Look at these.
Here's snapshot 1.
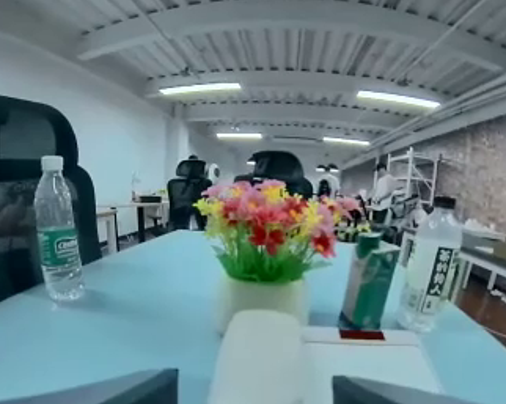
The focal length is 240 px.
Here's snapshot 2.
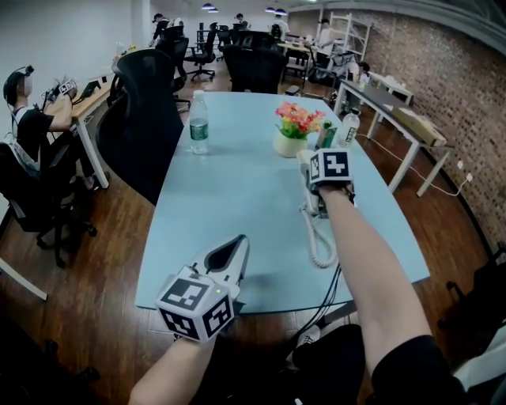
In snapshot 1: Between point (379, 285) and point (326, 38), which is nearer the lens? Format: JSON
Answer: {"value": "point (379, 285)"}
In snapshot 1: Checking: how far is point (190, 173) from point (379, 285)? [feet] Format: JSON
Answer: {"value_ft": 8.2}
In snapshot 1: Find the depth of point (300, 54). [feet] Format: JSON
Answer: {"value_ft": 10.8}
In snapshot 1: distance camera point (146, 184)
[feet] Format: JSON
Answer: {"value_ft": 14.2}
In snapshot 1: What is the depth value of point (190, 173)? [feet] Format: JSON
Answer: {"value_ft": 8.4}
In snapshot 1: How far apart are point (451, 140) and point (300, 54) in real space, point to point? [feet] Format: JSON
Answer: {"value_ft": 10.1}
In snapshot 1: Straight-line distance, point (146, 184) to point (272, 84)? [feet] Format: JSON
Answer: {"value_ft": 9.3}
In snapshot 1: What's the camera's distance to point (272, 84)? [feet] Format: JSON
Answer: {"value_ft": 12.6}
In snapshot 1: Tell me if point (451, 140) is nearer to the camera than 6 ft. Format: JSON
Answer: {"value": false}
